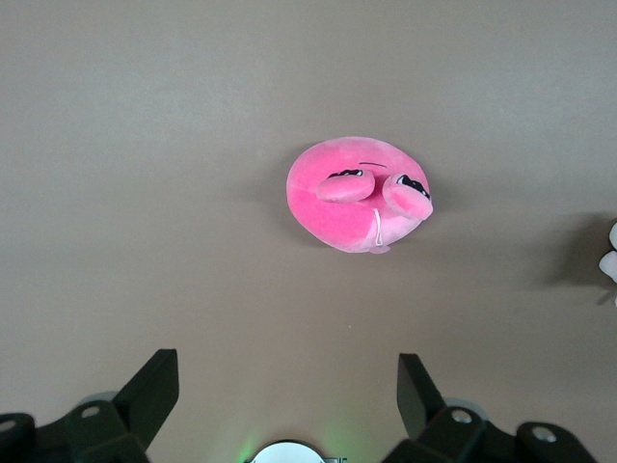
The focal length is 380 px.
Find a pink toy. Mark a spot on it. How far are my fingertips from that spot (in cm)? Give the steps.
Where the fingertips would meet: pixel (288, 376), depth ≈ 16.4 cm
Pink toy: pixel (359, 193), depth ≈ 38.0 cm
Forward = object depth - fingertip depth = 38.0 - 16.4 = 21.6 cm
Right of the fingertips ≈ 5.9 cm
Down from the fingertips ≈ -10.5 cm
Straight-line distance = sqrt(forward^2 + right^2 + down^2) = sqrt(21.6^2 + 5.9^2 + (-10.5)^2) = 24.7 cm
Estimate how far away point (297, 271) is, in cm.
59.2
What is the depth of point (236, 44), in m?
0.513
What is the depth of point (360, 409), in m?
0.651
